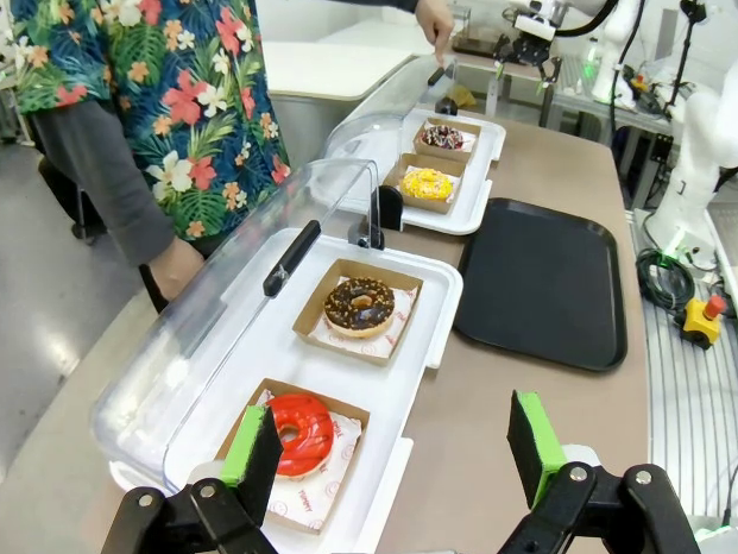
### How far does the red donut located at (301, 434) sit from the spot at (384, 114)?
In the real scene, the spot at (384, 114) and the red donut located at (301, 434) are separated by 54.0 centimetres, point to point.

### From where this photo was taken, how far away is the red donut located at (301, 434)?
Measured from the camera, the red donut located at (301, 434) is 41.6 centimetres away.

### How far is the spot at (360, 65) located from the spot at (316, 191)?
The segment joining the spot at (360, 65) and the spot at (316, 191) has a length of 103.1 centimetres.

